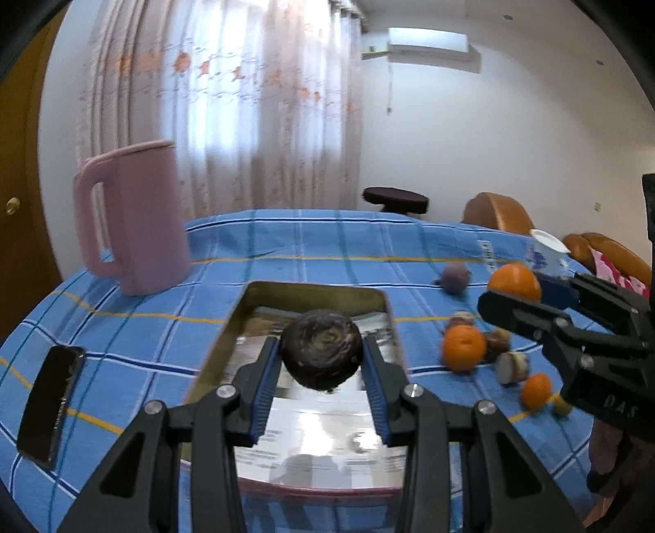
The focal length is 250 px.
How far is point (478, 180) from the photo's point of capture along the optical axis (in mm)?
2008

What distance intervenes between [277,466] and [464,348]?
19.0 centimetres

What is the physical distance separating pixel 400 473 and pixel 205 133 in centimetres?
128.1

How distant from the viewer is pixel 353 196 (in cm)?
246.5

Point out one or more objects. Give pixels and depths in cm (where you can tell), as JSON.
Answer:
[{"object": "purple round fruit", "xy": [455, 278], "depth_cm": 32.2}, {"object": "dark wrinkled passion fruit", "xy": [321, 353], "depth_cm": 10.6}, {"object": "smaller mandarin", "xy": [536, 390]}, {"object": "tall pink jug", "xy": [135, 217], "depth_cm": 25.8}, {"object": "dark phone", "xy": [51, 406]}, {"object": "tabletop", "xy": [287, 246], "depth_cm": 41.7}]

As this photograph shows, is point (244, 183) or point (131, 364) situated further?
point (244, 183)

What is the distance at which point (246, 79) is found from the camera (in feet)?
3.09

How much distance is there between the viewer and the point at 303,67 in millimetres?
1231

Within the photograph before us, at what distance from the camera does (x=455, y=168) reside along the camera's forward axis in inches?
81.44

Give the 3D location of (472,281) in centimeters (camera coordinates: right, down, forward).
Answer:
(26.2, 0.2, 37.5)

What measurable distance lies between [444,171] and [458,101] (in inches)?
31.15

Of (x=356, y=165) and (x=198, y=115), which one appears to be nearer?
(x=198, y=115)

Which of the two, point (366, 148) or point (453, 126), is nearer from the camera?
point (453, 126)

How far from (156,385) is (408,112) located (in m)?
2.75

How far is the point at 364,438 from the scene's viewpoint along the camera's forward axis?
0.16 m

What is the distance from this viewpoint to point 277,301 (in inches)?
10.87

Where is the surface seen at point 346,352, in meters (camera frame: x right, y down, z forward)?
(0.012, 0.031, 0.107)

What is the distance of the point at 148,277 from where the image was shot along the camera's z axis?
0.30 metres
